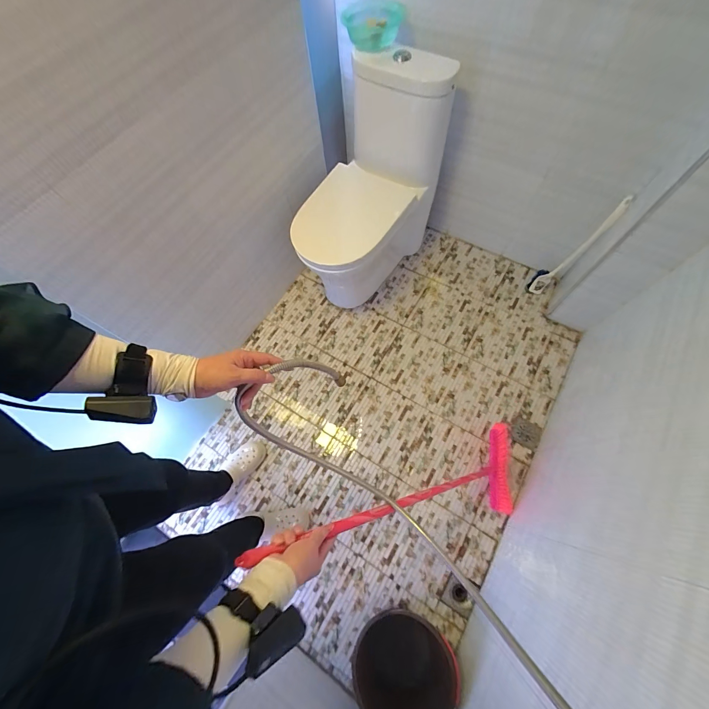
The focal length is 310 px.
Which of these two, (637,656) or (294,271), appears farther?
(294,271)

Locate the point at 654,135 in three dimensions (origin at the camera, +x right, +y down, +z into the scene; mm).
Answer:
(889, -649, 913)

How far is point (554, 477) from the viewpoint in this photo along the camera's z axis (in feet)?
3.272

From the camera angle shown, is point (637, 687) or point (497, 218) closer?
point (637, 687)

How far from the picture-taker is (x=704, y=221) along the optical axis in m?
0.799

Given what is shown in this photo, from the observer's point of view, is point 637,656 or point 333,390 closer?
point 637,656

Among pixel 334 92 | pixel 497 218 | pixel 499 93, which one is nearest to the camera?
pixel 499 93

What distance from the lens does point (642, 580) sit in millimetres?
529

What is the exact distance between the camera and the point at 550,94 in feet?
3.189

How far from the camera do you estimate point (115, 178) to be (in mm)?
694

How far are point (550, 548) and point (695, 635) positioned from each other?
413mm

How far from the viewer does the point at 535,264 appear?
1.392 meters

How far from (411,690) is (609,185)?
1735 mm

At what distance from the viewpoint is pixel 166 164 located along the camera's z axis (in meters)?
0.780

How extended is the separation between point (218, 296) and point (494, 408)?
1.140 metres

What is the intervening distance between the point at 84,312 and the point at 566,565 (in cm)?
133.2

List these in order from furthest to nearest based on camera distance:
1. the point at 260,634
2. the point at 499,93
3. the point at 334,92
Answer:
the point at 334,92
the point at 499,93
the point at 260,634

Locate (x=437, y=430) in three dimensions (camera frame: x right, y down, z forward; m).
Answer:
(0.331, 0.300, 1.222)

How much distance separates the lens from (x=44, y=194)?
0.593 m

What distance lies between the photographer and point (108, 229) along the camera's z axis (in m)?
0.725

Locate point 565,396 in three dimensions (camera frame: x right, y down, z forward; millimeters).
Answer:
(825, 165, 1207)

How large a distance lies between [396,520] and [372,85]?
4.757 feet

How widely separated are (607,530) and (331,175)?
1.398 meters
